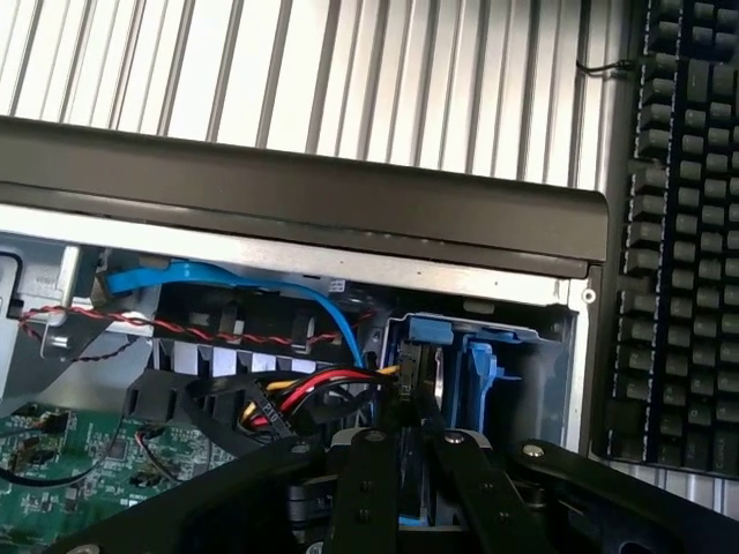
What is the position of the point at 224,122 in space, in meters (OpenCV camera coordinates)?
(-0.114, -0.126, 0.358)

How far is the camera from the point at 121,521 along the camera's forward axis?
0.250ft

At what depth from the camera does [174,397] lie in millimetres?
236

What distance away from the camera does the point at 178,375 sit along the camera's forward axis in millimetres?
237

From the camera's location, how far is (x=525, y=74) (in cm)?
35.9

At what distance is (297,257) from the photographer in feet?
0.55

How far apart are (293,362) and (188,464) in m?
0.14

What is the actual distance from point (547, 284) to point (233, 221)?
118 mm

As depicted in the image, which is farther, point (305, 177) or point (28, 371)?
point (28, 371)

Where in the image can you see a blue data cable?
(219, 281)

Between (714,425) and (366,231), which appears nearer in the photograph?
(366,231)

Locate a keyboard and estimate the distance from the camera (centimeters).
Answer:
[681,231], 30.6 centimeters

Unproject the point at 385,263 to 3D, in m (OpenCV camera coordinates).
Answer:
(0.006, -0.007, 0.167)

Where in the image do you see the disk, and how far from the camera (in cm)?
[419, 375], 18.0 cm

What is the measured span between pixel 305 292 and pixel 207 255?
0.05m

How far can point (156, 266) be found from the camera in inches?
6.90

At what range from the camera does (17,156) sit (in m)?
0.17

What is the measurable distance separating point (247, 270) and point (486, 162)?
0.791 ft

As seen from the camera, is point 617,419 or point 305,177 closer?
point 305,177

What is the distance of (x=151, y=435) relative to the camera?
0.30 metres
